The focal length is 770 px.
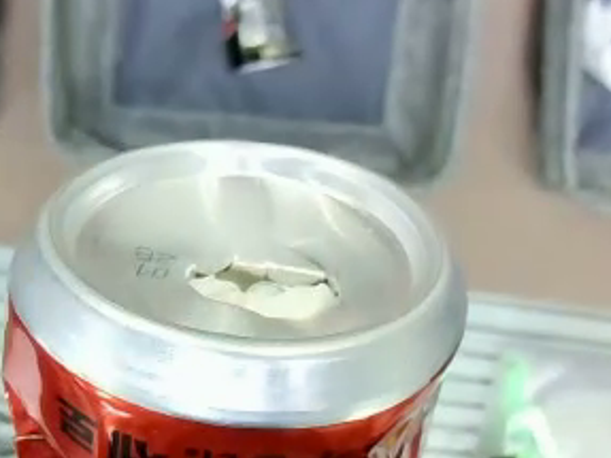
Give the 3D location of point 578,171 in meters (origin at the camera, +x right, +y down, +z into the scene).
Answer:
(0.221, -0.049, 0.607)

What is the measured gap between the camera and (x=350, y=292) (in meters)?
0.114

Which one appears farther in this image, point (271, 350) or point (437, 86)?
point (437, 86)

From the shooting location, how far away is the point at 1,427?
0.791 meters

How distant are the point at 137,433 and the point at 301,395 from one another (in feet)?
0.073

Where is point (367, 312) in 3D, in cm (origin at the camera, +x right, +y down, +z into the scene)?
(0.9, 1.1, 11.0)

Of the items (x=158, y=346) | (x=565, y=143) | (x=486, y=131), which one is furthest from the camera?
(x=486, y=131)

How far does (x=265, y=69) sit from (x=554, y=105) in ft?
0.709

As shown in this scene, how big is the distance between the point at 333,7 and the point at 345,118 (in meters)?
0.085

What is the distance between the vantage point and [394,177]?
58.5 cm

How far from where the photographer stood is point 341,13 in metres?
0.574

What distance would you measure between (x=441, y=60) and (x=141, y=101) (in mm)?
225

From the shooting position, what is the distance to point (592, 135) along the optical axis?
609mm

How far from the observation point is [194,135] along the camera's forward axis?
59.0cm

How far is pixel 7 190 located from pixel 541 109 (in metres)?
0.422

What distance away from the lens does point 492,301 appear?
2.631ft

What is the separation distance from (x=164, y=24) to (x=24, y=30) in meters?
0.110

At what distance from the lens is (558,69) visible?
54.6cm

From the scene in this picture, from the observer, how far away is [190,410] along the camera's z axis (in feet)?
0.316

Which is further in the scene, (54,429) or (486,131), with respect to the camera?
(486,131)

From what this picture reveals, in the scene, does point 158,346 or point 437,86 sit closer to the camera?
point 158,346

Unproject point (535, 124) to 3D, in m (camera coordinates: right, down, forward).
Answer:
(0.187, -0.086, 0.612)

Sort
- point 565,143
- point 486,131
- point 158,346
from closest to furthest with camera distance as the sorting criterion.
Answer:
point 158,346 → point 565,143 → point 486,131
